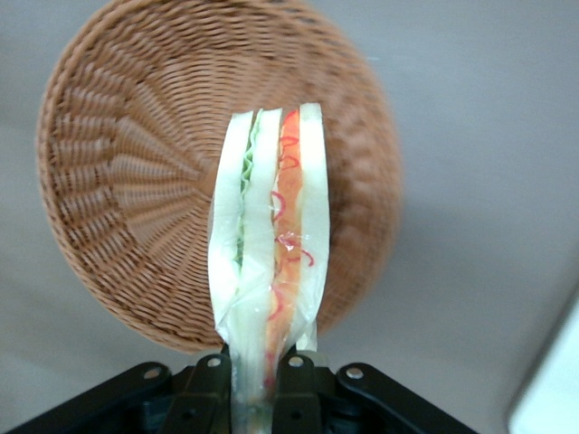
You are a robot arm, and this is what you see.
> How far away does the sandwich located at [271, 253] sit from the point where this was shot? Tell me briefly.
The sandwich located at [271, 253] sits about 134 mm away.
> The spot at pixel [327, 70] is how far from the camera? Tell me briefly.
I'd estimate 244 mm.
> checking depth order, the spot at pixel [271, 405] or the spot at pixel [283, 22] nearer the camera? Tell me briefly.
That would be the spot at pixel [271, 405].
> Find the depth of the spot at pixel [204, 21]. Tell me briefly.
257 mm or so.
